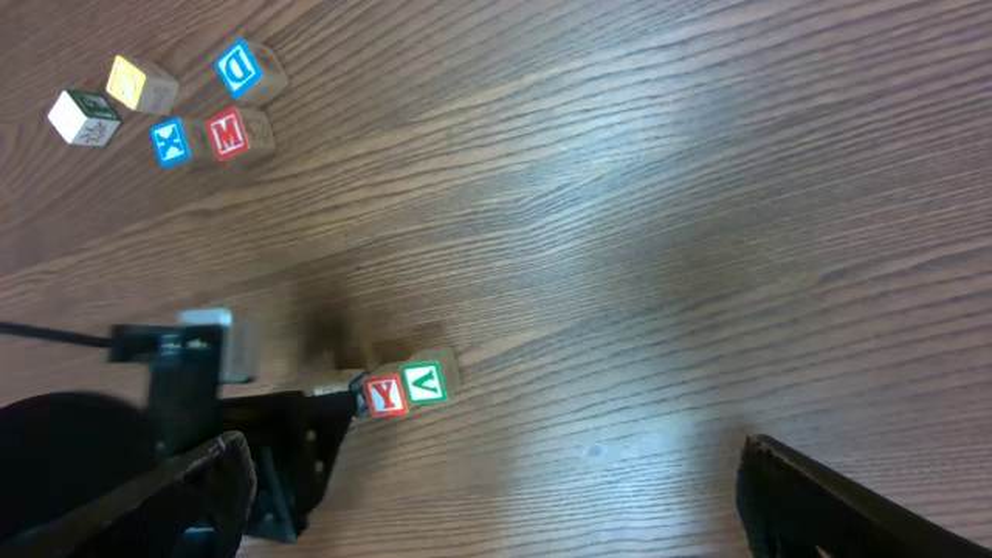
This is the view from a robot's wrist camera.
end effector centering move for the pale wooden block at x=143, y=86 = left: 10.1 in; up: 1.8 in
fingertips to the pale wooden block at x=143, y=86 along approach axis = 12.4 in
